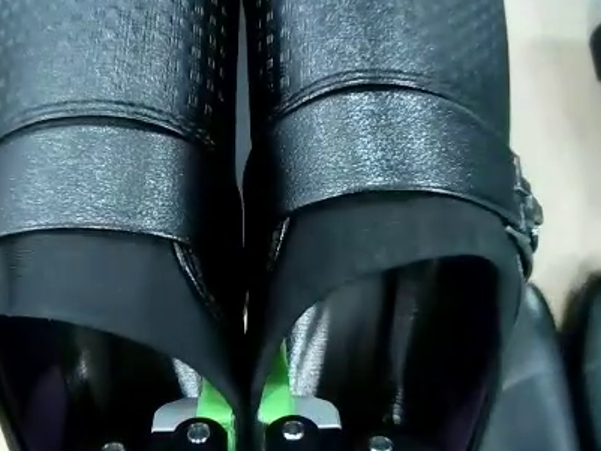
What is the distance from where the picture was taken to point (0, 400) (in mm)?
106

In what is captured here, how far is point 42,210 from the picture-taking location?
0.310 ft

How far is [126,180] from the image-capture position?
3.94 inches

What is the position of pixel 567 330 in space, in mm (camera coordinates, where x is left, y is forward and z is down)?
(-205, 377, 79)

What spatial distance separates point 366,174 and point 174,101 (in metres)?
0.043

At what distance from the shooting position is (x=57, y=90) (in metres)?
0.102

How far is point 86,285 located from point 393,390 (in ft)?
0.297

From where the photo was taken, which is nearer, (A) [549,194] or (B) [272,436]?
(B) [272,436]

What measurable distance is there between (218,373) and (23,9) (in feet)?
0.299

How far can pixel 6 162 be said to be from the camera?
9.9 cm

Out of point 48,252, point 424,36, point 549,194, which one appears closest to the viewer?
point 48,252

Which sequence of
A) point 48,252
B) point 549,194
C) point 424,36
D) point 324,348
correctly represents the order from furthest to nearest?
point 549,194, point 324,348, point 424,36, point 48,252

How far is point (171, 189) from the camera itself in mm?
104

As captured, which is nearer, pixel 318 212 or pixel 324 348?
pixel 318 212

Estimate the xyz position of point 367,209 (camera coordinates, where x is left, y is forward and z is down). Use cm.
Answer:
(-1.3, 10.2, -0.3)

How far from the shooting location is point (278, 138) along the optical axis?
0.117 m

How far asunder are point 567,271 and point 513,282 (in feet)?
1.072

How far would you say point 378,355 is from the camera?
5.63 inches

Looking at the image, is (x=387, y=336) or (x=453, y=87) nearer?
(x=453, y=87)

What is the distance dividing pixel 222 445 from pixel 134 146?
0.062 meters

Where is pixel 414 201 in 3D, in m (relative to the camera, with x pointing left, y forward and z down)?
(-0.022, 0.102, -0.004)

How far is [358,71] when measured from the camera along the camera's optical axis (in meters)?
0.111

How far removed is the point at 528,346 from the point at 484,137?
0.273 metres
